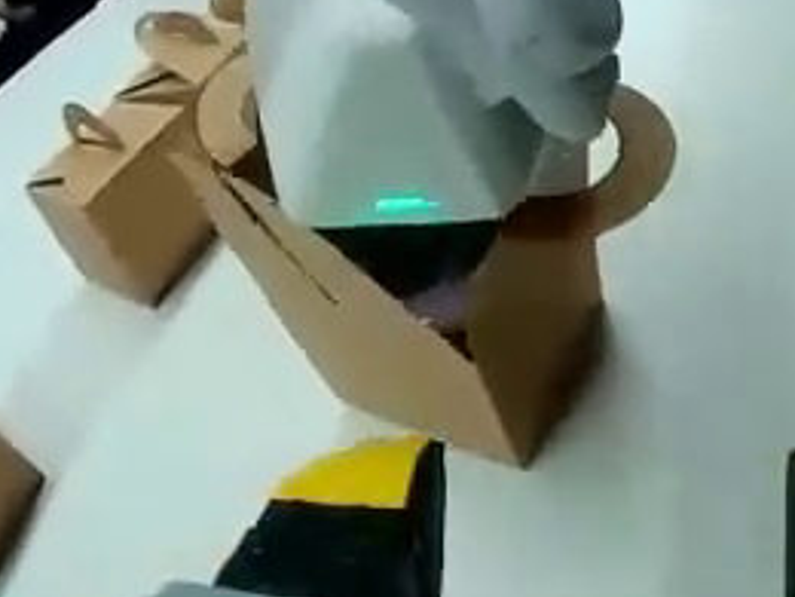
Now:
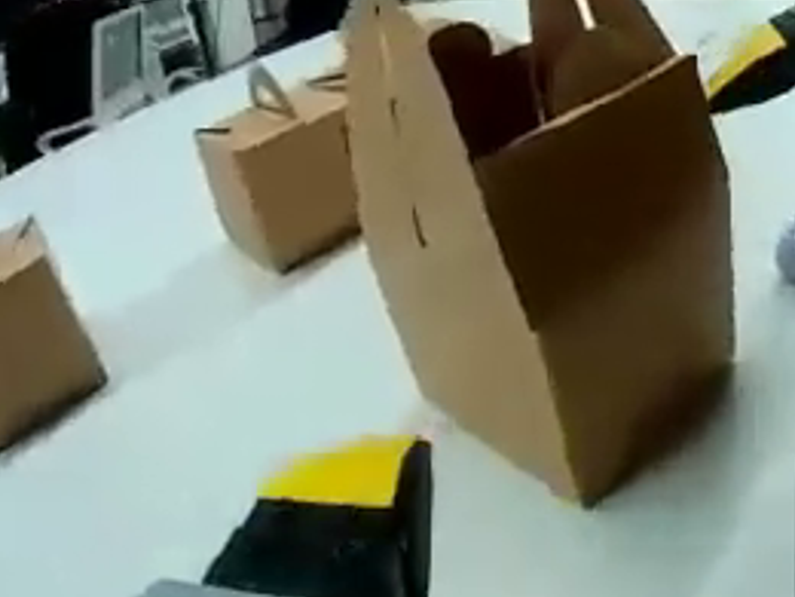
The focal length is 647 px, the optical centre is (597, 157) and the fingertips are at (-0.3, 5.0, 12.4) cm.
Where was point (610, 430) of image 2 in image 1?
[528, 401]
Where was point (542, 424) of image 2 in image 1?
[475, 416]
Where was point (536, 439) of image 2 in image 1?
[470, 426]
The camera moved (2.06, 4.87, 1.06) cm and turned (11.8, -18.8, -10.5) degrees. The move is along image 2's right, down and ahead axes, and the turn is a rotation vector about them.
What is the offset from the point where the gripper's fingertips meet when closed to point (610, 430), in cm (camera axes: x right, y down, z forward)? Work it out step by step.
In image 1: (528, 401)
Lens distortion: large, but it has little effect on this depth
Corrected for the turn = (528, 401) rotated by (-11.8, 18.8, 10.5) degrees = (684, 573)
Parallax in y = 573 - 430 = 143 px
Pixels from centre = 573 - 157 = 416 px
Depth = (focal length * move down - pixels from centre * move ahead) / parallax = (647 * 4.87 - 416 * 1.06) / 143 = (3150.89 - 440.96) / 143 = 2709.93 / 143 = 19.0 cm
Right of the camera ≈ 0.4 cm
Down from the camera ≈ 8.5 cm
From the fingertips = (right, down, depth) - fingertips = (0.4, 8.5, 19.0) - (-0.3, 5.0, 12.4) = (0.7, 3.5, 6.6) cm
Would the fingertips close on that exact spot? no
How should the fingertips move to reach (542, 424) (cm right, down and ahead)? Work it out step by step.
In image 1: (475, 416)
Lens distortion: large, but it has little effect on this depth
Corrected for the turn = (475, 416) rotated by (-11.8, 18.8, 10.5) degrees = (625, 569)
Parallax in y = 569 - 424 = 145 px
Pixels from centre = 569 - 157 = 412 px
Depth = (focal length * move down - pixels from centre * move ahead) / parallax = (647 * 4.87 - 412 * 1.06) / 145 = (3150.89 - 436.72) / 145 = 2714.17 / 145 = 18.7 cm
Right of the camera ≈ -1.7 cm
Down from the camera ≈ 8.2 cm
From the fingertips = (right, down, depth) - fingertips = (-1.7, 8.2, 18.7) - (-0.3, 5.0, 12.4) = (-1.4, 3.2, 6.3) cm
Would the fingertips close on that exact spot? no
